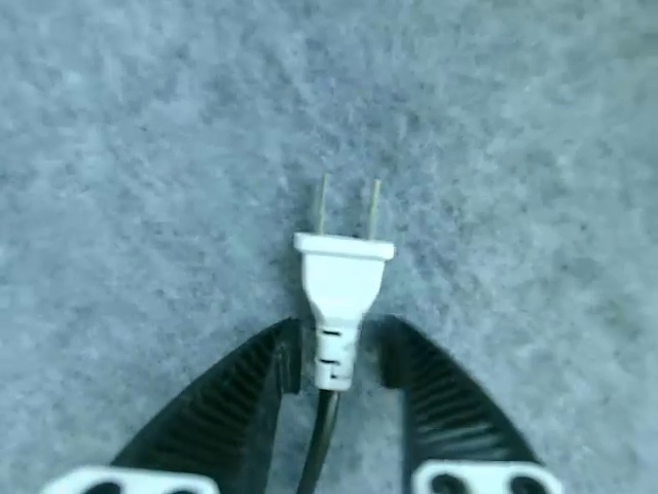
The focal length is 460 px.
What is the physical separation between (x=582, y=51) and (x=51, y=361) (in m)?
0.159

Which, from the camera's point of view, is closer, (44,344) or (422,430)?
(422,430)

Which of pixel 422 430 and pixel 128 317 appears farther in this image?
pixel 128 317

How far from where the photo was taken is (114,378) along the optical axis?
12.2cm

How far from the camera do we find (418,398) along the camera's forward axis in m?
0.094

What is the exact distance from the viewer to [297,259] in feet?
0.396

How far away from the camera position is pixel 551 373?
125 millimetres

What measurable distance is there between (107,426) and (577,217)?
0.443 ft

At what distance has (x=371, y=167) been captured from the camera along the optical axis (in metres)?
0.119

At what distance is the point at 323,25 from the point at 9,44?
7.8 cm

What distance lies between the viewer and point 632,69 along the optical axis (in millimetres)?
120

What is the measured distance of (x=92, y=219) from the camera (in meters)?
0.118

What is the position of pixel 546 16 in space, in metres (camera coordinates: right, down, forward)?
(0.052, -0.059, 0.118)

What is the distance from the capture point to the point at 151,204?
0.118 meters

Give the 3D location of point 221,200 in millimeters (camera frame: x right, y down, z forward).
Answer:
(-31, -12, 119)

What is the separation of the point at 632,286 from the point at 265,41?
0.115 meters

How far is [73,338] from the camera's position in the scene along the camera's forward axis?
0.120 metres

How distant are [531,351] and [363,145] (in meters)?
0.070

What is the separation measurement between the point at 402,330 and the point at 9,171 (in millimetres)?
106

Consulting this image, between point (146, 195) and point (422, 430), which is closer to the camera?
point (422, 430)

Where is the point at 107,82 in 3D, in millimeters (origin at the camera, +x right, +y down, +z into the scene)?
(-59, -41, 116)
